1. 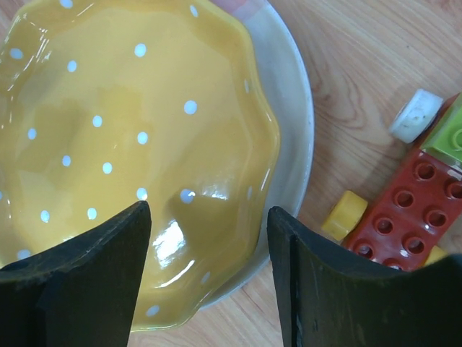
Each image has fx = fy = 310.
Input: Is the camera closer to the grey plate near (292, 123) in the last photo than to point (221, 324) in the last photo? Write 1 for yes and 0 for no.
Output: 1
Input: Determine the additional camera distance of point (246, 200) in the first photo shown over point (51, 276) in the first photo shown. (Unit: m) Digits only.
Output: 0.084
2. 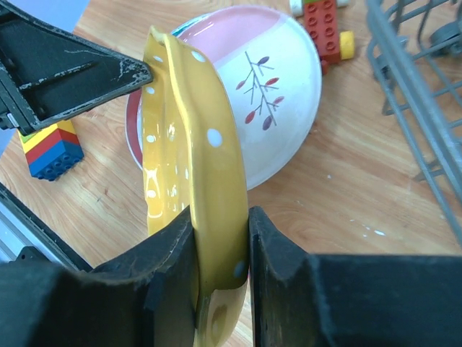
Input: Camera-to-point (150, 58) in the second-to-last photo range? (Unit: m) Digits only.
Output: 0.165
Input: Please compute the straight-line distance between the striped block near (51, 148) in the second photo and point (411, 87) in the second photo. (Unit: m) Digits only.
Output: 0.416
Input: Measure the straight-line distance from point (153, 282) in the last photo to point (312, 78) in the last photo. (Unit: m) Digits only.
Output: 0.257
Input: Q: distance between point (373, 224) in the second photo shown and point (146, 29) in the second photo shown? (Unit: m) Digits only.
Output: 0.384
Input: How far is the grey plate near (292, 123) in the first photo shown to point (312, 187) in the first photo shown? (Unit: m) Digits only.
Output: 0.055
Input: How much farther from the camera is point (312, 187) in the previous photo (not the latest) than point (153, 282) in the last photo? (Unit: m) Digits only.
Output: 0.129
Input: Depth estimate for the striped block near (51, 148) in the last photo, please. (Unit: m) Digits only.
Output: 0.411
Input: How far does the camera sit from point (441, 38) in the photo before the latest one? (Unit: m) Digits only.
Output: 0.172
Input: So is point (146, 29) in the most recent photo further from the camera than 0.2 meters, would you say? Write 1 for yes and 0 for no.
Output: 1
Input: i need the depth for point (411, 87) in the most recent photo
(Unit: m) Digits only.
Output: 0.159
